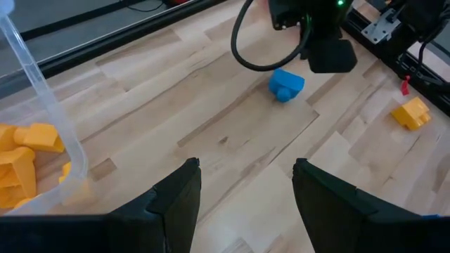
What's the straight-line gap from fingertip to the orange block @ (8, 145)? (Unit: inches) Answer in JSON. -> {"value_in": 14.3}
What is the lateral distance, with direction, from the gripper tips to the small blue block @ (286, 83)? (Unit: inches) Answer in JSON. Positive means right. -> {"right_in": 4.1}
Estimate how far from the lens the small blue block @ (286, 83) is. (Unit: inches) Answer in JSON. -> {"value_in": 17.3}
